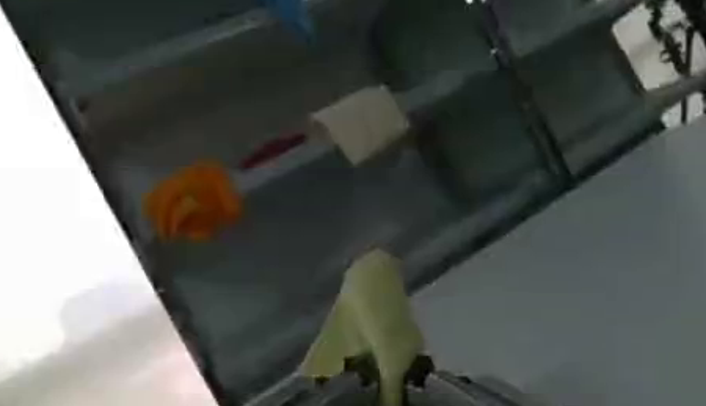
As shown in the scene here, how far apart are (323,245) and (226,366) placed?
0.55m

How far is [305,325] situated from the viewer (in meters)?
1.13

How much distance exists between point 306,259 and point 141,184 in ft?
1.65

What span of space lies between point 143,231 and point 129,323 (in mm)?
595

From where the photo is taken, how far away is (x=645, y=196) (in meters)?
0.56

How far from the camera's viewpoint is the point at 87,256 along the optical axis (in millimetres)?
1532

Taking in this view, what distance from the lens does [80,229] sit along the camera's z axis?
153.8cm

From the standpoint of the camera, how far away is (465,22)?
131.3cm

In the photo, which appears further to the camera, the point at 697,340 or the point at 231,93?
the point at 231,93

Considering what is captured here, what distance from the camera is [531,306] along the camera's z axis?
0.42 m

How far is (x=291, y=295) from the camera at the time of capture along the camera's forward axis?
58.34 inches

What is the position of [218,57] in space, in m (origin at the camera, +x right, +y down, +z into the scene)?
(-0.332, -0.359, 1.306)

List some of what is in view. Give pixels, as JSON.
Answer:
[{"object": "shirt", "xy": [366, 326]}]

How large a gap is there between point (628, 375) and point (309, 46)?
1.45 m

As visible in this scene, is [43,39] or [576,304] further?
[43,39]

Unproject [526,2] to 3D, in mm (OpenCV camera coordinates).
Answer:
(639, -736, 1944)

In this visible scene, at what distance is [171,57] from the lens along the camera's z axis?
1.18m
